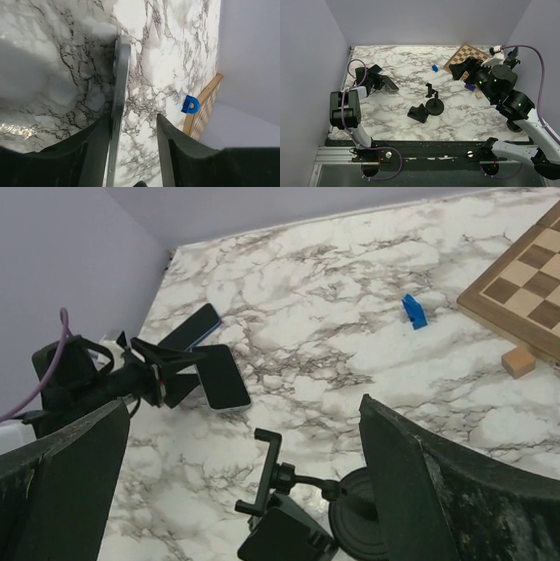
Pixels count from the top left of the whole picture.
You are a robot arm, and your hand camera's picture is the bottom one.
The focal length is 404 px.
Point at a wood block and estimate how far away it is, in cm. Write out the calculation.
Position in the image: (518, 361)
Opposite edges: (511, 349), (526, 374)
Size in the image = √((526 − 511)² + (374 − 349)²) = 29 px
Actual size ≈ 3.3 cm
Distance = focal length × actual size ÷ size in the image = 404 × 3.3 ÷ 29 = 46.0 cm
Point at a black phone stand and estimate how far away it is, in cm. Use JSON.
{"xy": [360, 515], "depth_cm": 47.8}
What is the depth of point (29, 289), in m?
0.751
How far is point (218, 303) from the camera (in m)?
0.812
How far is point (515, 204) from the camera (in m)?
0.580
